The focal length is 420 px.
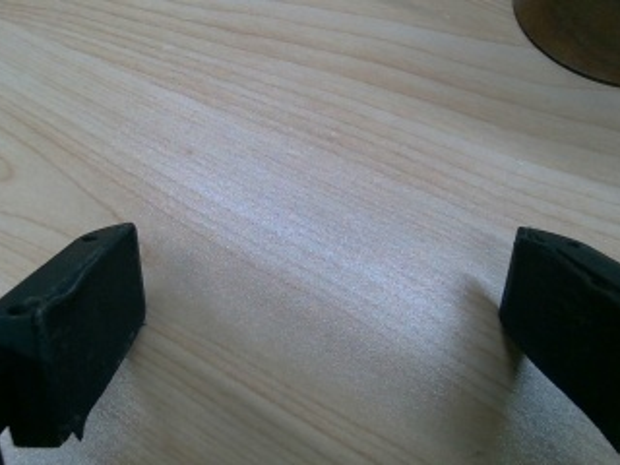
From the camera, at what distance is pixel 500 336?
10.1cm

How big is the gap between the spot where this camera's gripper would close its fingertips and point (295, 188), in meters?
0.020

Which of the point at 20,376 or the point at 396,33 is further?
the point at 396,33

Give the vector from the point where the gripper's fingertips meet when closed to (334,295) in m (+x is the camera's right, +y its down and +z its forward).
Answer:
(0.003, 0.009, -0.010)

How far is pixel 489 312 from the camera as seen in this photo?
0.337 ft

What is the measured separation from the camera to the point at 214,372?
93 mm

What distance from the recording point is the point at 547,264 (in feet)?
0.258

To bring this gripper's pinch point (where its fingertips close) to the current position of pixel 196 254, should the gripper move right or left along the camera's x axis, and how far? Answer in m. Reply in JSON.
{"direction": "left", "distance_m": 0.031}

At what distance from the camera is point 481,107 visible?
0.432 ft

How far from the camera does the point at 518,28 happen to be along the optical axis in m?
0.149

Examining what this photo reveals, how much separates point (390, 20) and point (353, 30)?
14mm

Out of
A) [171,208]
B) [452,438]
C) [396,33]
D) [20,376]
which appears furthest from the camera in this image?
[396,33]

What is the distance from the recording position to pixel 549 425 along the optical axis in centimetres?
9.2

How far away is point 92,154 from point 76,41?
1.95 inches

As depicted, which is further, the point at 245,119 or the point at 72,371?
the point at 245,119

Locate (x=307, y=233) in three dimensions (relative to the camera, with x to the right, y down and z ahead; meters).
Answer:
(-0.001, 0.000, 0.110)

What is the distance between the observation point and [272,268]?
0.105 m

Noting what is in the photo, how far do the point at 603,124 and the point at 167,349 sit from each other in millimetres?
139

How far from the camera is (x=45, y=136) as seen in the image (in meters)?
0.120

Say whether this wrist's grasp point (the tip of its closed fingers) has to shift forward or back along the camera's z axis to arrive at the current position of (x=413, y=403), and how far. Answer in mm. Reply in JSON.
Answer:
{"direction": "back", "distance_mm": 20}

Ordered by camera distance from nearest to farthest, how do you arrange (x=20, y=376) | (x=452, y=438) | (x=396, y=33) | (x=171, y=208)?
(x=20, y=376) → (x=452, y=438) → (x=171, y=208) → (x=396, y=33)

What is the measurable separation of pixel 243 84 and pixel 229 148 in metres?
0.025

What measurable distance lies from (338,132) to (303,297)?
0.169 ft

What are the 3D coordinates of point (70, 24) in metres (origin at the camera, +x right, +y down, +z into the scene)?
(-0.084, -0.073, 0.141)

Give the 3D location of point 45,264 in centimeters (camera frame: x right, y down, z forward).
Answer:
(-4.5, 0.5, 6.8)

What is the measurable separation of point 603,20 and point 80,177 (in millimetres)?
156

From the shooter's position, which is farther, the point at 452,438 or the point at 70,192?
the point at 70,192
